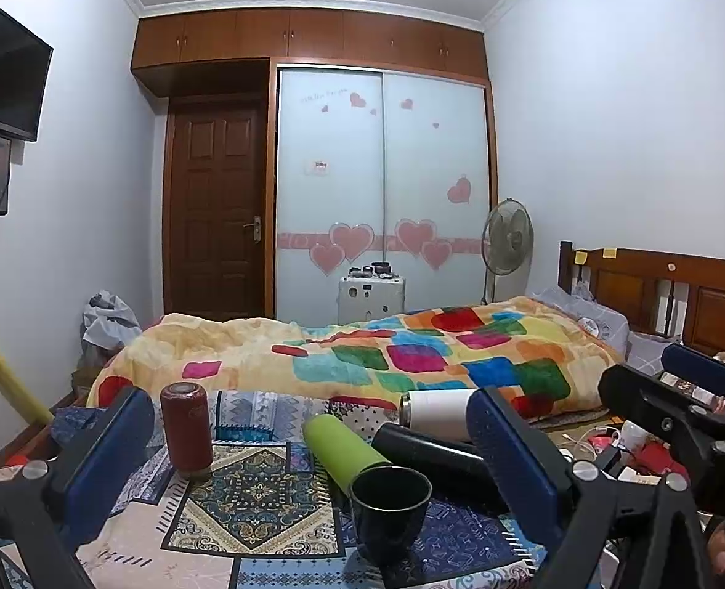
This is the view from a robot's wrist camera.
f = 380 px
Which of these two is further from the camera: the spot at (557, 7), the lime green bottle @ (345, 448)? The spot at (557, 7).
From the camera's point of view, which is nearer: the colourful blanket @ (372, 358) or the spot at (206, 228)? The colourful blanket @ (372, 358).
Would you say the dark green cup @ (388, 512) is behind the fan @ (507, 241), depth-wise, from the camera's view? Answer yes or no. No.
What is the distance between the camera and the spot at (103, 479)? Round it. ~0.07 m.
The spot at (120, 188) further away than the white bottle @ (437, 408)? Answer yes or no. Yes.
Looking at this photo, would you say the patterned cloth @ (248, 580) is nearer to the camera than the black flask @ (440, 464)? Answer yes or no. Yes.
